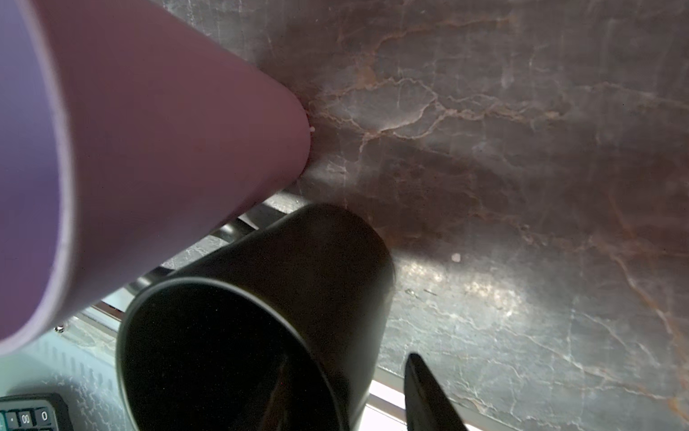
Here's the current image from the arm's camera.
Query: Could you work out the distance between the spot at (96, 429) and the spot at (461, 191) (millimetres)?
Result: 356
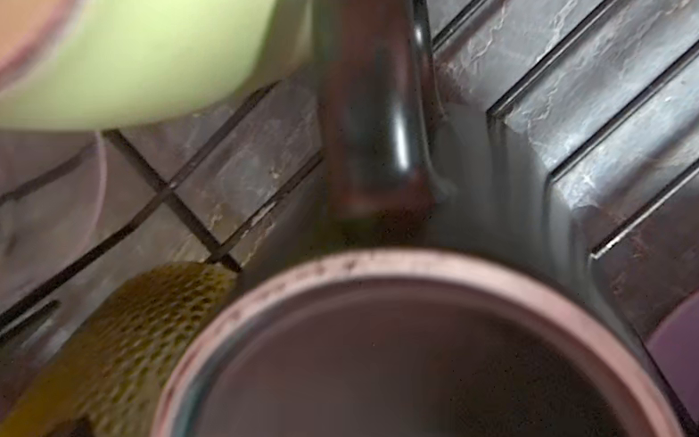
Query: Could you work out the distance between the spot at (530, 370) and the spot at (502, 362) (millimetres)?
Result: 4
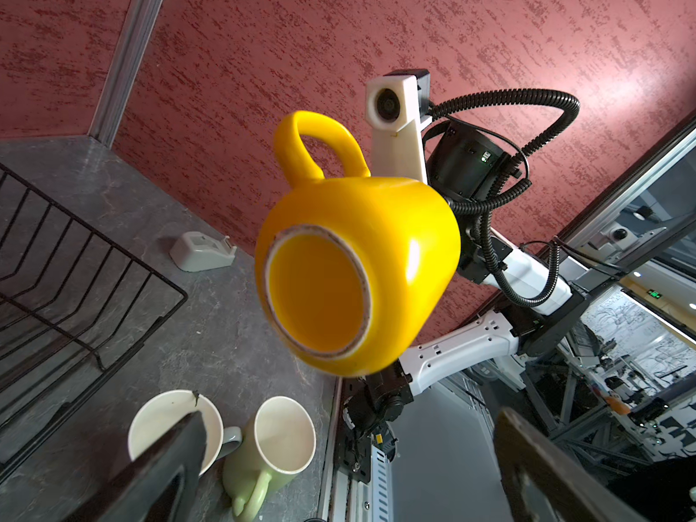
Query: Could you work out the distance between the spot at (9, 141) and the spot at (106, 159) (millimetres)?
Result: 139
